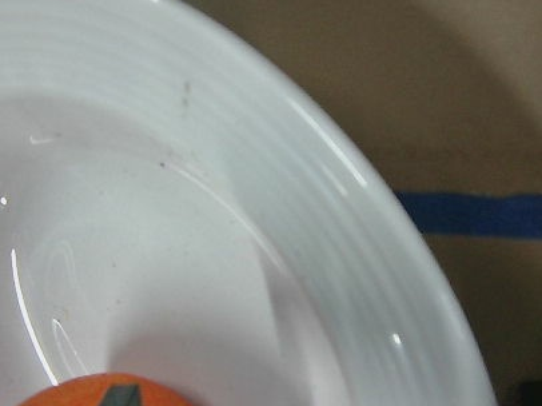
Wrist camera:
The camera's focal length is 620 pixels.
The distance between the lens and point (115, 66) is 0.128 m.
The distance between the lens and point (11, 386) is 0.220 m.
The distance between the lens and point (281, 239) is 0.122 m.
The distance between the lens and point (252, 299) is 0.161 m.
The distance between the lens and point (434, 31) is 0.122 m.
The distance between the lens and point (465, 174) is 0.128 m.
